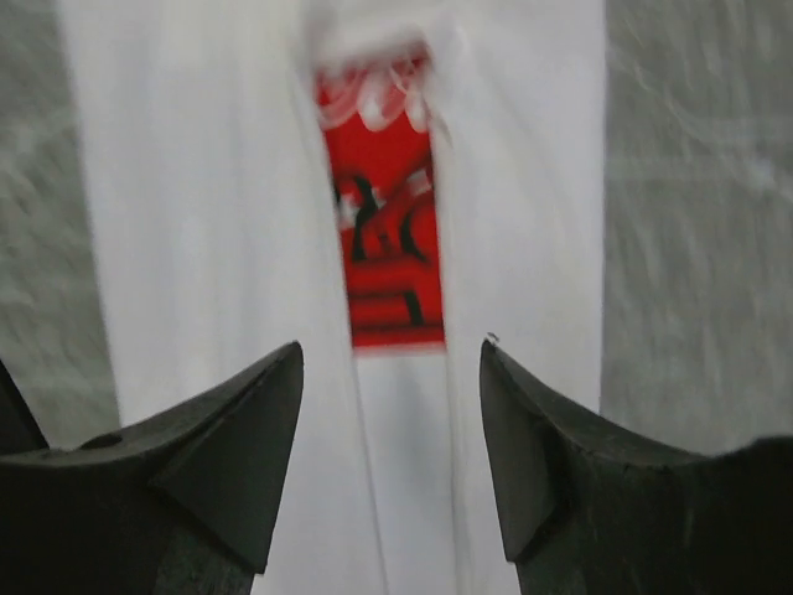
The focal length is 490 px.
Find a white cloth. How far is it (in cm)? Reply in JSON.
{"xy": [218, 260], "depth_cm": 24.9}
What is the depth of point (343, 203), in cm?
25.3
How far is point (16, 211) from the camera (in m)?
0.23
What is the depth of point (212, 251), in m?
0.25
